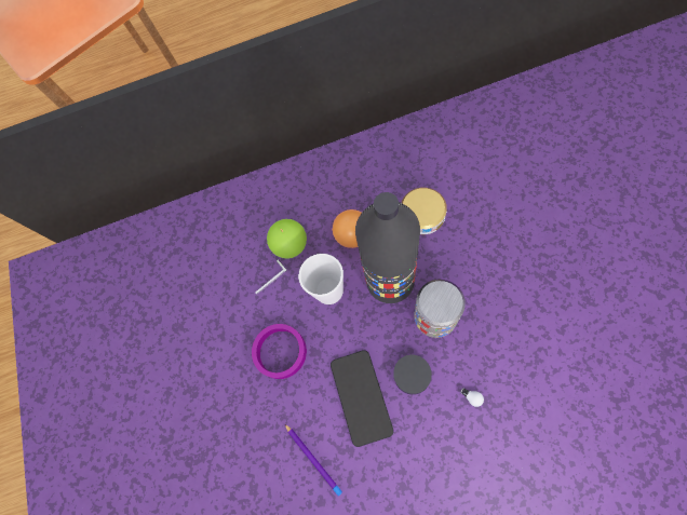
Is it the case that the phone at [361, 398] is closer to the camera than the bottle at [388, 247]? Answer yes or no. No
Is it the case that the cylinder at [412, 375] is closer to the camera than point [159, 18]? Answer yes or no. Yes
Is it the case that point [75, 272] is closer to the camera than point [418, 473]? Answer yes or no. No
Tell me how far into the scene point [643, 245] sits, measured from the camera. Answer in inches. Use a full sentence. The distance between the lens and point [643, 245] is 31.7 in.
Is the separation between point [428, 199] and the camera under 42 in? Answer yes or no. Yes
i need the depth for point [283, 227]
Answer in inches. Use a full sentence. From where the picture was taken, point [283, 227] is about 32.4 in away.
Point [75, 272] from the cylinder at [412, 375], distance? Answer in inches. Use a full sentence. The cylinder at [412, 375] lies at a distance from point [75, 272] of about 27.2 in.
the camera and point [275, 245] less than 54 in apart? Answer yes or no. Yes
